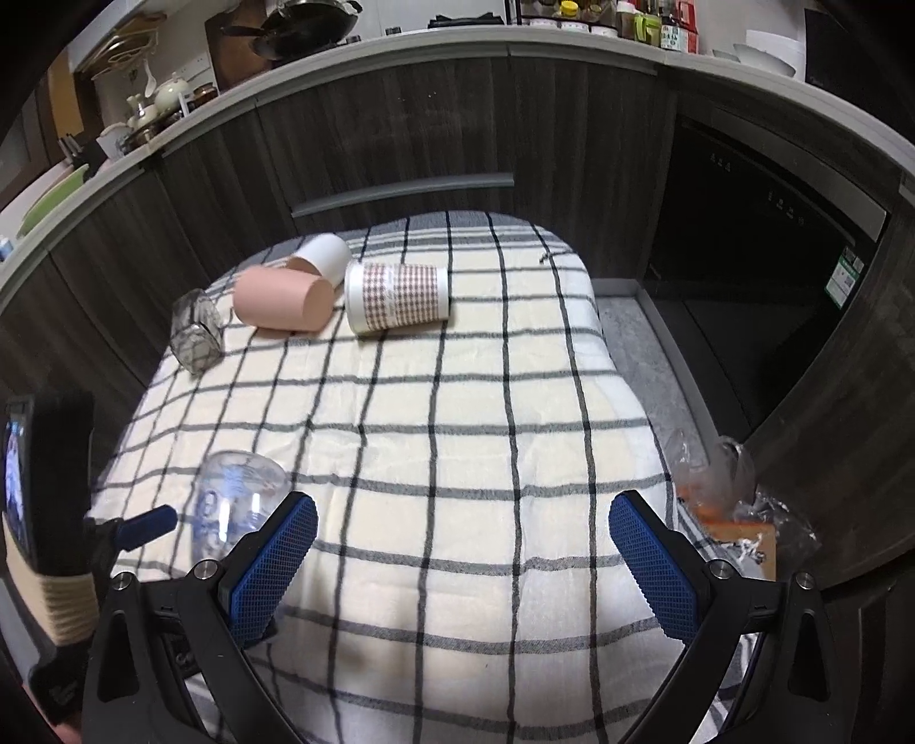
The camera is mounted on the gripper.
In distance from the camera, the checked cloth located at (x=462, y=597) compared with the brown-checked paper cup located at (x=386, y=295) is closer.
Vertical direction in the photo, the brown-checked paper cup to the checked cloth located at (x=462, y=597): down.
